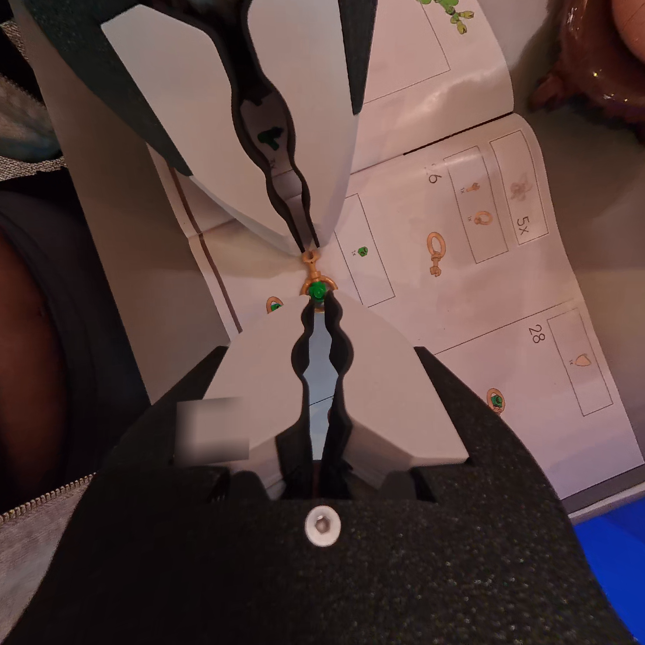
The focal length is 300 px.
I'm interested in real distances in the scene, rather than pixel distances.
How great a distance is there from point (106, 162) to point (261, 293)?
0.328ft

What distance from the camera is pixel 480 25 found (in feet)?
0.482

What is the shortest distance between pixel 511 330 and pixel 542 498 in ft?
0.377

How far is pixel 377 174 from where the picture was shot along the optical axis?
149 millimetres

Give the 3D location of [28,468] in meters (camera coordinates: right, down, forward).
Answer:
(-0.152, 0.075, 0.156)

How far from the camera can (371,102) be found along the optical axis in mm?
148

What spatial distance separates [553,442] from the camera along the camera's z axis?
155 millimetres

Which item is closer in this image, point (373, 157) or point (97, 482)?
point (97, 482)

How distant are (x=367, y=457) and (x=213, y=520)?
0.034 metres

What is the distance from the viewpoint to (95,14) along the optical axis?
0.253 ft

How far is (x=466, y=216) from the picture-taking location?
0.150 m

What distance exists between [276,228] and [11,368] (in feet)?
0.512

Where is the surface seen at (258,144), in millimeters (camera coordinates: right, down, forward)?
(-31, -88, 147)

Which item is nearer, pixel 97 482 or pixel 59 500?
pixel 97 482

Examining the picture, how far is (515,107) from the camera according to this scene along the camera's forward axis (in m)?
0.150

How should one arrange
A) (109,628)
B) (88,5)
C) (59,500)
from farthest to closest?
(59,500), (88,5), (109,628)

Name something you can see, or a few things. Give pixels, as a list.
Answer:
- green stud (317, 292)

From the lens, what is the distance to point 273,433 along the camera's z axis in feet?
0.224
